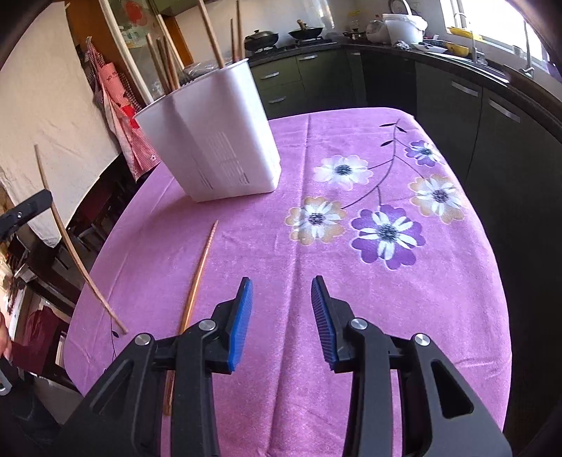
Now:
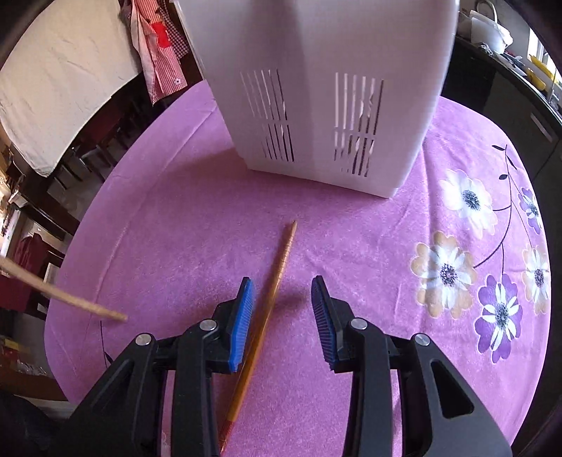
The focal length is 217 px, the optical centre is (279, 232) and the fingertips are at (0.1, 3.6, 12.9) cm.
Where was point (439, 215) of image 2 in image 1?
[309, 188]
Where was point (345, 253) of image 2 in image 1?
[243, 227]
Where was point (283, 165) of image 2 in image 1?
[210, 193]
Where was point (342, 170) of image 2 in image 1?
[237, 184]
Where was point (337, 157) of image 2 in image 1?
[230, 178]
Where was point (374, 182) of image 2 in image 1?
[257, 185]
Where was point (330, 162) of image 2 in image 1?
[229, 183]
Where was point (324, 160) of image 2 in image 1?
[226, 182]
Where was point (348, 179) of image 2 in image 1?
[243, 188]
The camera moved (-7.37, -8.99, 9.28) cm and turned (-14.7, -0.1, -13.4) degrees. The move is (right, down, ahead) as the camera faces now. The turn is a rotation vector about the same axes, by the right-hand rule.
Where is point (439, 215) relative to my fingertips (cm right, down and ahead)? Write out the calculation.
Same point in image 1: (309, 188)
Lens distortion: too large to triangulate
Depth by eye ~ 13.9 cm
Right of the camera ~ 12.9 cm
Down from the camera ~ -1.3 cm
Offset = (right, down, depth) - fingertips = (12.9, -1.3, 13.9) - (0.1, 3.6, 12.9) = (12.8, -4.9, 1.0) cm
Between the fingers? no
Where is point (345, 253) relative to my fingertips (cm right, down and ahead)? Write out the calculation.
Same point in image 1: (243, 227)
Lens distortion: small
Without the rotation = (243, 227) rotated by (14.7, 0.1, 13.4) degrees = (251, 161)
Parallax in x = 251 - 345 = -94 px
Pixels from centre = 251 - 279 = -28 px
Depth = (focal length * move right - pixels from centre * move ahead) / parallax = (217 * (-7.37) - (-28) * 9.28) / (-94) = (-1599.29 - (-259.84)) / (-94) = -1339.45 / (-94) = 14.2 cm
Right of the camera ~ 4.5 cm
Down from the camera ~ 1.5 cm
Offset = (right, down, depth) - fingertips = (4.5, 1.5, 14.2) - (0.1, 3.6, 12.9) = (4.4, -2.1, 1.3) cm
Between the fingers? no
